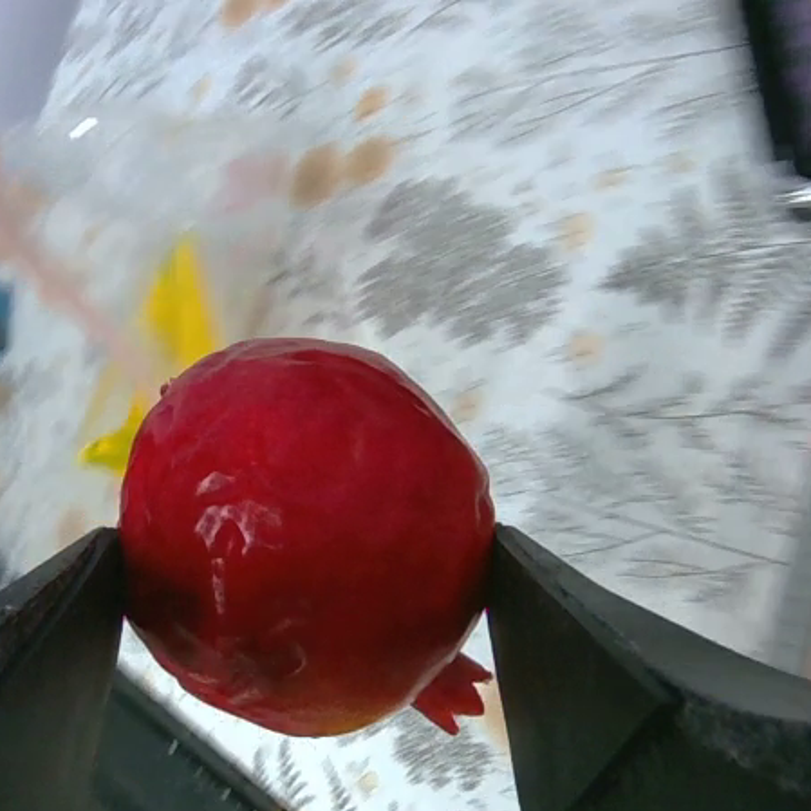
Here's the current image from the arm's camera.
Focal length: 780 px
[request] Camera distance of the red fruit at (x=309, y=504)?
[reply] 11.9 cm.
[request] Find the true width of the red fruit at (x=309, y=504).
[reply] 6.2 cm.
